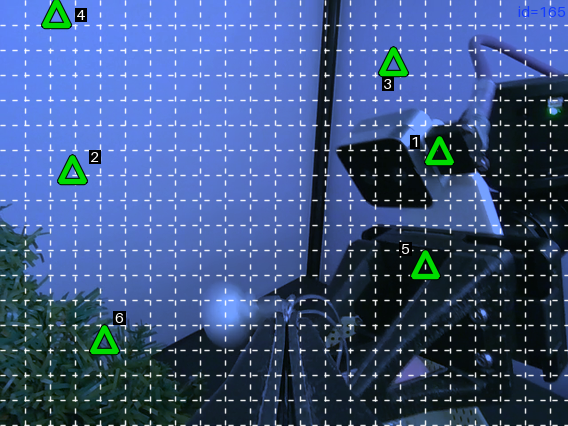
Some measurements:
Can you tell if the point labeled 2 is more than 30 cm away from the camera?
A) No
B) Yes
B) Yes
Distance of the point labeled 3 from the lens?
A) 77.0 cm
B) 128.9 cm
A) 77.0 cm
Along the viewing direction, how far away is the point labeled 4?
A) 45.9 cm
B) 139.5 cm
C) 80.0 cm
A) 45.9 cm
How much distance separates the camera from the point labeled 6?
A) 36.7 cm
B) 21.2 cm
B) 21.2 cm
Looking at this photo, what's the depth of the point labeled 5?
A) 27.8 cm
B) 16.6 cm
B) 16.6 cm
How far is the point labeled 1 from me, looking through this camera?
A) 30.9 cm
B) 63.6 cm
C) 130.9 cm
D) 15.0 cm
D) 15.0 cm
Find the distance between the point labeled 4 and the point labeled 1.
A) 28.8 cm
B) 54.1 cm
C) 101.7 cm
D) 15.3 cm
B) 54.1 cm
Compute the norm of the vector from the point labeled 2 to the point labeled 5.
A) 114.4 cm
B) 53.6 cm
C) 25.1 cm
B) 53.6 cm
